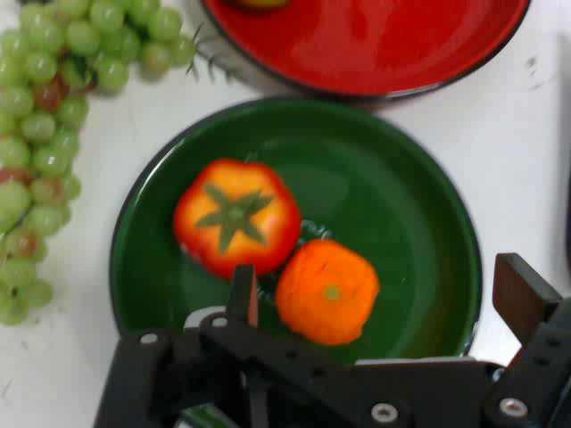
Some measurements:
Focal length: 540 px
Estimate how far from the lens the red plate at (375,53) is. I'd estimate 38.6 centimeters.
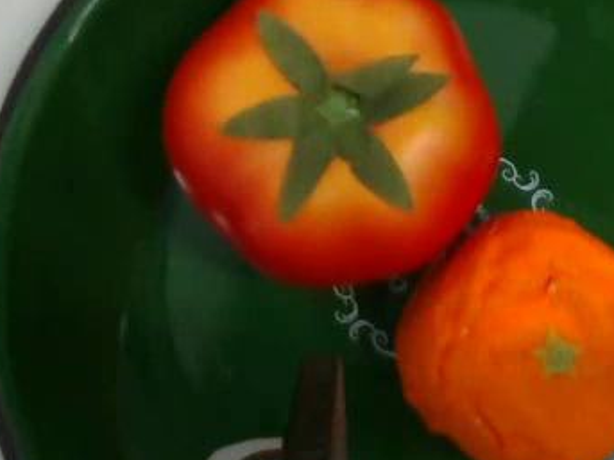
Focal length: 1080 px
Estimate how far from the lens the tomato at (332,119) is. I'd estimate 22.8 centimeters.
